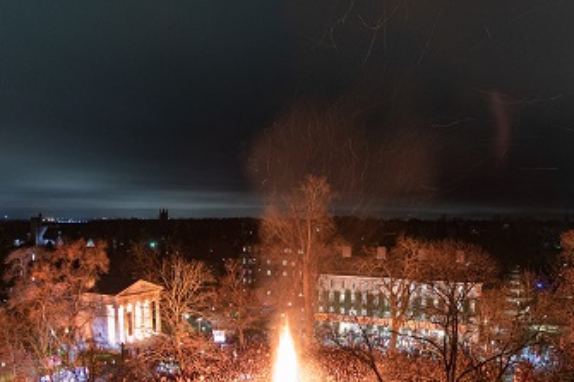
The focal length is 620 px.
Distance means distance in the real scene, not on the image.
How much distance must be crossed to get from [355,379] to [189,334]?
13.0 meters

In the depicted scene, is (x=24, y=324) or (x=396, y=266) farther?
(x=396, y=266)

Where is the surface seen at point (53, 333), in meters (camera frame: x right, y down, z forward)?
(-11.58, 7.34, 32.68)

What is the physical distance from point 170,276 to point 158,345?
1394 cm

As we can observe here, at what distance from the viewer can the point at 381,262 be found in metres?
54.3

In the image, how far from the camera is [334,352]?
38.2m

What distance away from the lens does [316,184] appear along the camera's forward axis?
41.9 meters

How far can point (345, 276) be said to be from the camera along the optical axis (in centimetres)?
6293

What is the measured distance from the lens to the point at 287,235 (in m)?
44.6

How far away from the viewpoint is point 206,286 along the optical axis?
62135mm

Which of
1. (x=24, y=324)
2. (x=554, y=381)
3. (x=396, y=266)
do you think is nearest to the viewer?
(x=554, y=381)

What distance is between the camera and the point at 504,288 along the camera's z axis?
4307 centimetres

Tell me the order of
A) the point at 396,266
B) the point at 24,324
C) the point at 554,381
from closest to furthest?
the point at 554,381
the point at 24,324
the point at 396,266

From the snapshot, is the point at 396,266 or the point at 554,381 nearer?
the point at 554,381

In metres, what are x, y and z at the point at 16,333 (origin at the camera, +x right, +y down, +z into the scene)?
(-14.75, 8.06, 36.14)

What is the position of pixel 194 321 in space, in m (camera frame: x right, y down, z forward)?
(-8.42, 12.32, 58.44)

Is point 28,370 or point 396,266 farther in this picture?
point 396,266

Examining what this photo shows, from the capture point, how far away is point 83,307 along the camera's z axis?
37204 millimetres

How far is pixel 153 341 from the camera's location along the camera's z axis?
4761 cm

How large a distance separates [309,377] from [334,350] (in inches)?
110

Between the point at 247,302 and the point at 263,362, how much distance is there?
31.4 feet

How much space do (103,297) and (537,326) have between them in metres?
33.0

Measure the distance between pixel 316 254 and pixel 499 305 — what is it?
13.8m
